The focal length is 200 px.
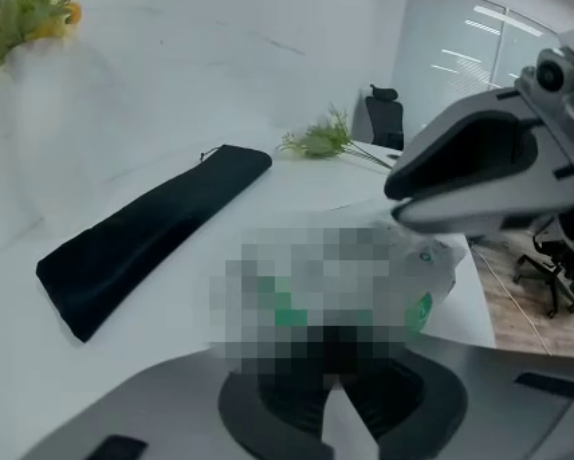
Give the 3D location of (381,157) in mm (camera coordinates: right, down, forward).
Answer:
(234, -186, 453)

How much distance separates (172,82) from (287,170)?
33.0cm

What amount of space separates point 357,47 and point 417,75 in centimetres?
74.4

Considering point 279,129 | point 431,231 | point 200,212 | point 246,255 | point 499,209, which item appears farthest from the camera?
point 279,129

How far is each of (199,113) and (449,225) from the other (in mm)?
567

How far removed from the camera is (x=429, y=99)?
4.619 feet

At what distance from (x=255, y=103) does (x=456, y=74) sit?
2000 millimetres

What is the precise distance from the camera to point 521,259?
108.2 centimetres

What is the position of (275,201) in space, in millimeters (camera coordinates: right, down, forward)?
(-16, -38, 274)

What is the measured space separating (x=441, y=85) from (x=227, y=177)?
2215 mm

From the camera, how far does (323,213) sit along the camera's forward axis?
0.245 m

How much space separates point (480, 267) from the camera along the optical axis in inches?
44.76

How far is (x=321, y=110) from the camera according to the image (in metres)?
1.062

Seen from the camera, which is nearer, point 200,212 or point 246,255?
point 246,255

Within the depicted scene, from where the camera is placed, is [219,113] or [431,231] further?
[219,113]

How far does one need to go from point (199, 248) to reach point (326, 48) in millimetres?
1189

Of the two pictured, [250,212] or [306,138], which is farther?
[306,138]

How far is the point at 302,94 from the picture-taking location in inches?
32.92

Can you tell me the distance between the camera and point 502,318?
2.572 feet

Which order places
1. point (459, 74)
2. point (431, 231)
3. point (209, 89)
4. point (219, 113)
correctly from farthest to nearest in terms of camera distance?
point (459, 74)
point (219, 113)
point (209, 89)
point (431, 231)

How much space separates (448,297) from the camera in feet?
0.428

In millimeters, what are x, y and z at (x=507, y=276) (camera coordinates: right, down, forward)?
(1734, 425, 1007)

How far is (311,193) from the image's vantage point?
0.958 feet
